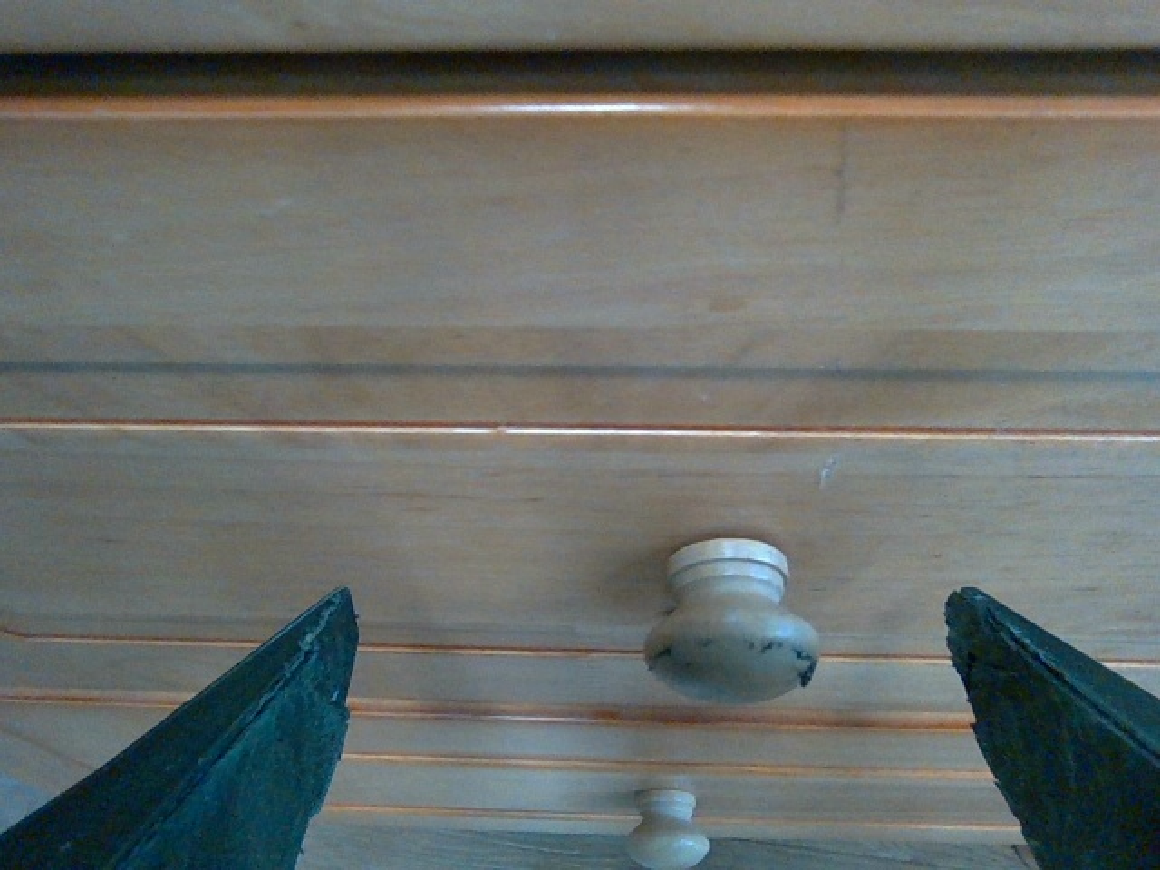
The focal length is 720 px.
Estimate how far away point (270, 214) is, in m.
0.06
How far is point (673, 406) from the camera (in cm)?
8.1
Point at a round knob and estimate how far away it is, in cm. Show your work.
Pixel: (731, 647)
Endpoints: (732, 539), (732, 702)
Apparent size = 702 - 539 = 163 px
Real size ~ 2.2 cm
Depth = focal length * real size / apparent size = 720 * 2.2 / 163 = 9.7 cm
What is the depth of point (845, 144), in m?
0.06
